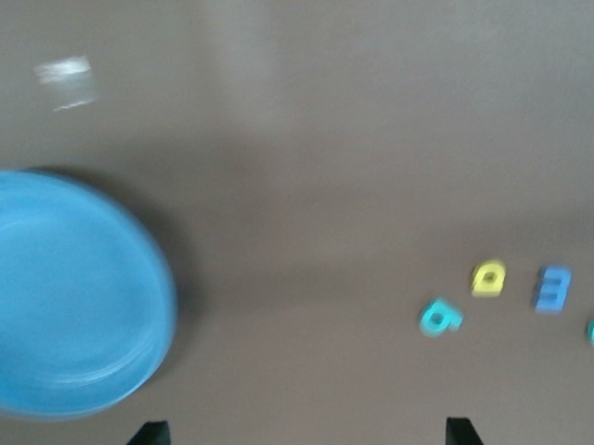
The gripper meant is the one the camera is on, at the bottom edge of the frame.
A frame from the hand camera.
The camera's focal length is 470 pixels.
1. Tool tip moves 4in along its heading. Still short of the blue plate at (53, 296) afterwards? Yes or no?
yes
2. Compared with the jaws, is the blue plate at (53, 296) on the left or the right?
left
